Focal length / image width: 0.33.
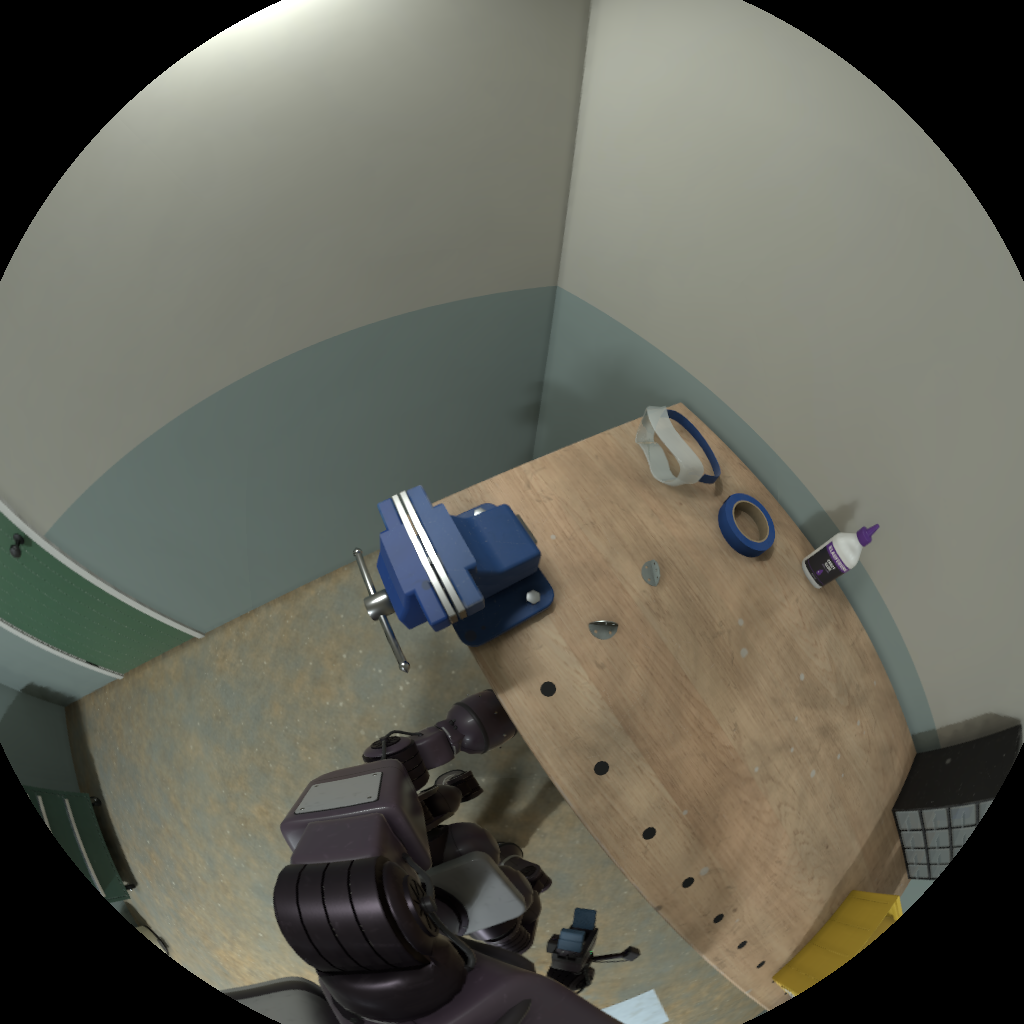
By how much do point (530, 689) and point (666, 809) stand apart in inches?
9.56

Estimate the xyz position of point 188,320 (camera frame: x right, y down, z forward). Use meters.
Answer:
(-0.653, -0.386, 0.376)

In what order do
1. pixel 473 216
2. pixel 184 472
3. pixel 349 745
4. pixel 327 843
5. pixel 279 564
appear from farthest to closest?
pixel 279 564 > pixel 349 745 > pixel 184 472 > pixel 473 216 > pixel 327 843

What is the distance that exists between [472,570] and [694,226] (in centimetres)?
70.3

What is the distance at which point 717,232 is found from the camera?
375 mm

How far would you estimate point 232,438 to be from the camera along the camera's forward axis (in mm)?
642

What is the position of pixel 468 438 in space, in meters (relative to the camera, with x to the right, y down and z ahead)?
(-0.153, -0.259, 1.166)

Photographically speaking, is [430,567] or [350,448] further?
[350,448]

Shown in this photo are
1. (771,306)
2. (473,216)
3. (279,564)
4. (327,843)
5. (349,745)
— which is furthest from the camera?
(279,564)

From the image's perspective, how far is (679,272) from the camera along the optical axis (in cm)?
49.7

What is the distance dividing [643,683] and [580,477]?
31.7cm

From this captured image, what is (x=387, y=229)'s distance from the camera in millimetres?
495

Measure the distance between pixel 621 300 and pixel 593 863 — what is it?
1788 millimetres

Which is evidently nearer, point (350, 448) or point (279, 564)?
point (350, 448)

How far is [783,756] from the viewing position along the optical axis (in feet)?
0.93

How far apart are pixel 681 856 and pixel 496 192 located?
1214 mm

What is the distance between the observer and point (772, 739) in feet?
0.98

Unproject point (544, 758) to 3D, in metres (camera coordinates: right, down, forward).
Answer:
(0.036, 0.277, 0.309)

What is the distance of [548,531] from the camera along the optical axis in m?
0.47

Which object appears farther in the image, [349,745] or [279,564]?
[279,564]

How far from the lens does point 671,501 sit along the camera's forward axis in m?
0.51

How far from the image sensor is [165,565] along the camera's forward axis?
2.347 feet

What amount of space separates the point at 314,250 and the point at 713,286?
0.78 metres
